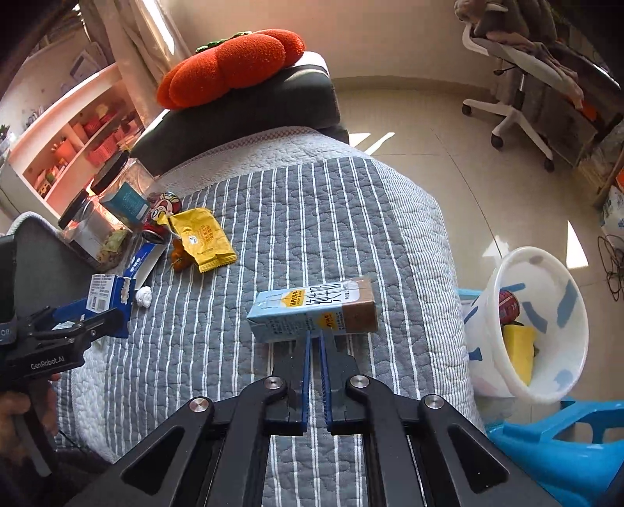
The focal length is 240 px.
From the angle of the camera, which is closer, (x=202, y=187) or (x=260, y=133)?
(x=202, y=187)

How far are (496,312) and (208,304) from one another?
0.332 metres

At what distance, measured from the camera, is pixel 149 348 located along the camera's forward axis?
27.6 centimetres

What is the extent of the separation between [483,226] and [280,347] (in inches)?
26.13

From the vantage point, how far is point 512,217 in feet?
1.857

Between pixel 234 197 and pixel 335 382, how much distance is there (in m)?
0.360

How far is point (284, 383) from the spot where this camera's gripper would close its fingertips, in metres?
0.055

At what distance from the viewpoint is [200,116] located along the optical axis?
411 millimetres

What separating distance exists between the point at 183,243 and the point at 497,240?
0.759m

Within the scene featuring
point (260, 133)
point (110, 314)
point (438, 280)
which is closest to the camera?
point (110, 314)

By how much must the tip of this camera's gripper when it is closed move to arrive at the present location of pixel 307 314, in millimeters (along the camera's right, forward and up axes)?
(-6, 63, 4)

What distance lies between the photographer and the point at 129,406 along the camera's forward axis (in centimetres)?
23.7

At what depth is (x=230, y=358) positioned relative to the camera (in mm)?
254

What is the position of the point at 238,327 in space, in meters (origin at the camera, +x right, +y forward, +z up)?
(-0.088, 0.270, -0.064)

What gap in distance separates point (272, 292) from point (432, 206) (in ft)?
0.880

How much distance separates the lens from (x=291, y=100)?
39.8 centimetres

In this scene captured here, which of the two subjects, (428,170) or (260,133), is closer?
(260,133)

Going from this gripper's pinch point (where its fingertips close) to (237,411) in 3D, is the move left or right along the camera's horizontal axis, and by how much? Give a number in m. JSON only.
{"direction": "left", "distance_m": 0.023}

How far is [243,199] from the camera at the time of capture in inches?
14.31

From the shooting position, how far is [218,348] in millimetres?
262

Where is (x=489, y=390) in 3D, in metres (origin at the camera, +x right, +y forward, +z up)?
(0.210, 0.205, -0.139)

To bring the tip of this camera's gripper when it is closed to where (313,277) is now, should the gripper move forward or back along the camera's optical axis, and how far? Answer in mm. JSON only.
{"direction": "forward", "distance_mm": 153}

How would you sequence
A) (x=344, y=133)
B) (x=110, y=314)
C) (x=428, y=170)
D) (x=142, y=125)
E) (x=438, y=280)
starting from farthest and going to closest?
(x=142, y=125), (x=428, y=170), (x=344, y=133), (x=438, y=280), (x=110, y=314)

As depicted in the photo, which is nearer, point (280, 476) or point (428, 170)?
point (280, 476)

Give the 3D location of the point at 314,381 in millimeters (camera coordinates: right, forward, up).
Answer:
(1, 226, -108)

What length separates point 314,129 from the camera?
454mm

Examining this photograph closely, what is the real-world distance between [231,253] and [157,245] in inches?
5.63
